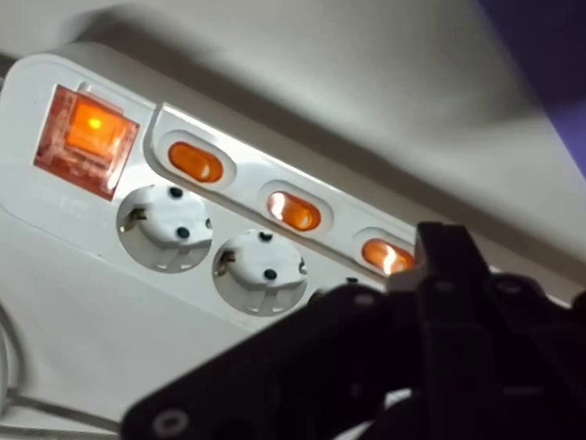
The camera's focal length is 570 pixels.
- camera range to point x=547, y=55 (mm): 226
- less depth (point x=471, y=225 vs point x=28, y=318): point x=471, y=225
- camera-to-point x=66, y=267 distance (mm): 299
